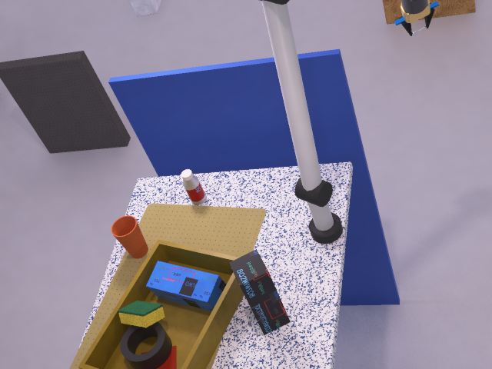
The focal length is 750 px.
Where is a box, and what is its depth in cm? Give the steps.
Location: (186, 285)
Edge pixels: (181, 303), (190, 268)
Span in the image = sqrt((190 - 181)^2 + (303 - 268)^2) = 36 px
Actual span ≈ 9.0 cm
Distance = focal length * actual span / span in the image = 750 * 9.0 / 36 = 187.5 cm
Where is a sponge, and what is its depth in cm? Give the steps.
Location: (141, 314)
Edge pixels: (118, 310), (165, 317)
Span in the image = sqrt((165 - 118)^2 + (317 - 310)^2) = 48 px
Actual span ≈ 11.3 cm
Distance = focal length * actual span / span in the image = 750 * 11.3 / 48 = 176.6 cm
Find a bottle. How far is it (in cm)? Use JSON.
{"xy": [193, 187], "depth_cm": 202.2}
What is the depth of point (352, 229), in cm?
242.2
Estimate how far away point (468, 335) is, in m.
2.542
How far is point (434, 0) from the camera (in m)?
3.689
